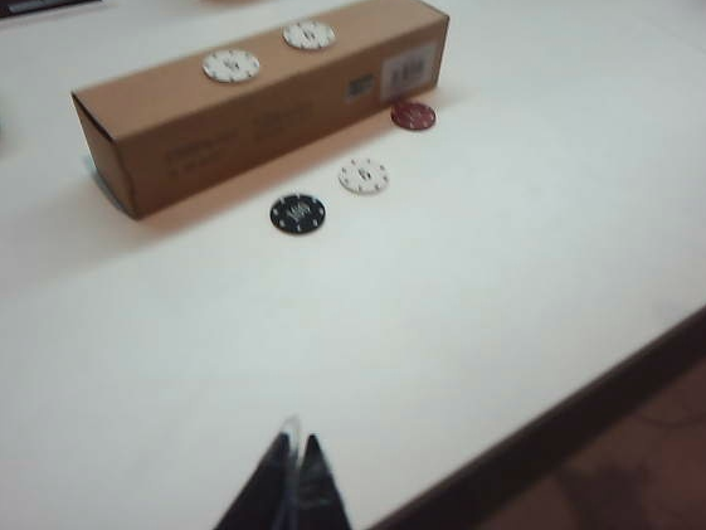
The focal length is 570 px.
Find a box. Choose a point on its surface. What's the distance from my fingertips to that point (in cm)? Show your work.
Where the fingertips would meet: at (294, 458), depth ≈ 9.5 cm
Box: at (170, 132), depth ≈ 36.2 cm
Forward = object depth - fingertip depth = 36.2 - 9.5 = 26.7 cm
Right of the fingertips ≈ -10.5 cm
Down from the fingertips ≈ -9.9 cm
Distance = √(forward² + right² + down²) = √(26.7² + (-10.5)² + (-9.9)²) = 30.4 cm
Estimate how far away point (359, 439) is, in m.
0.294
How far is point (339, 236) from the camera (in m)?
0.390
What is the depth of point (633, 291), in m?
0.373
